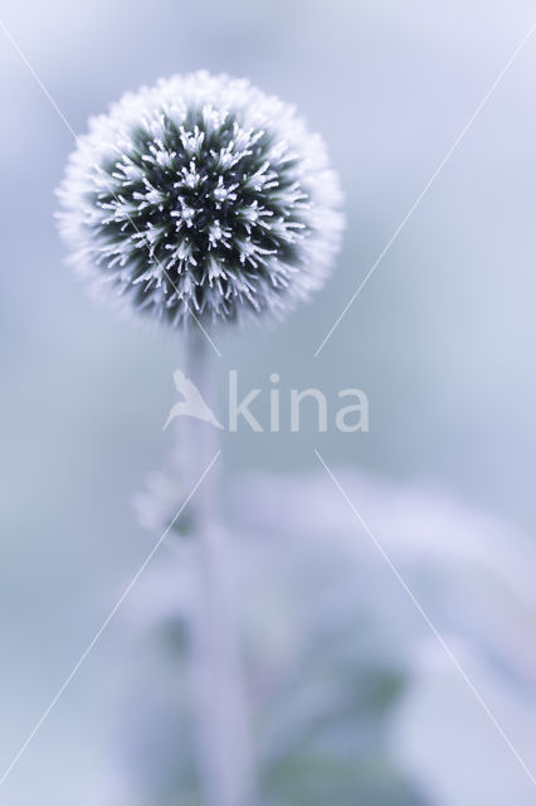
How wide do my fingers need to spread to hold the white bristly floret at (201, 203)? A rough figure will do. Reply in plain English.
Answer:
0.04 m or so.
